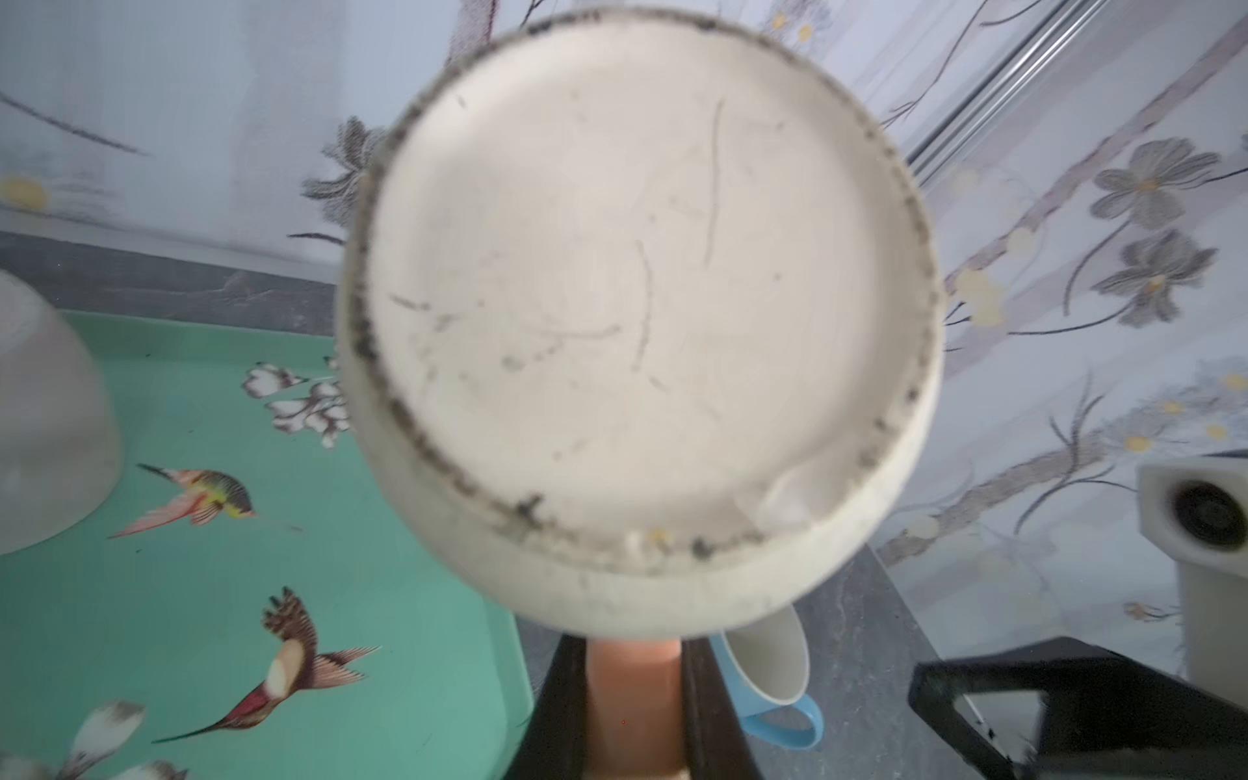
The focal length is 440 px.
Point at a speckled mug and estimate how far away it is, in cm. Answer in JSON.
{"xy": [643, 299], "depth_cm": 5.8}
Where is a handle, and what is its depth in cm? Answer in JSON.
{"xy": [790, 738], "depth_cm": 30.1}
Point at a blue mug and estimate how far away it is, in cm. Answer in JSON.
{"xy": [769, 680], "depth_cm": 28.5}
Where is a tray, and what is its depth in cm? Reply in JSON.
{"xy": [132, 619], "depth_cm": 20.2}
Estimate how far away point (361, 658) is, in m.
0.240
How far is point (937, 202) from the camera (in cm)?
68.3
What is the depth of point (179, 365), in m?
0.274
